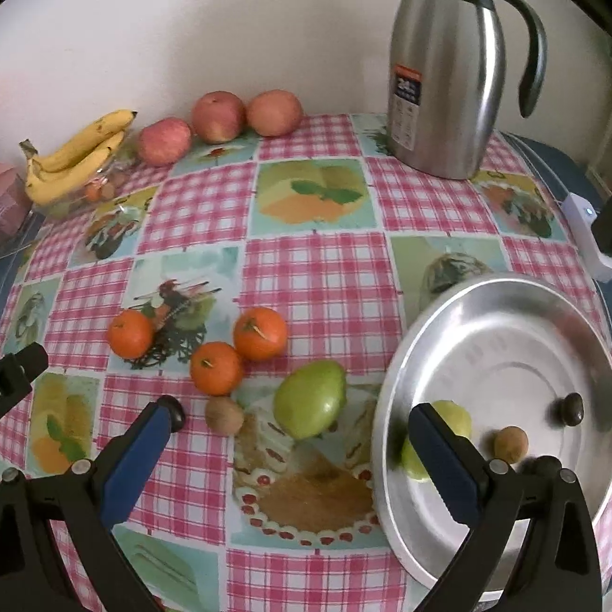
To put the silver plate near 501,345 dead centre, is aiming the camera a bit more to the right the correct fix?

Yes.

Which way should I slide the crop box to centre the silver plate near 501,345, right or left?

Right.

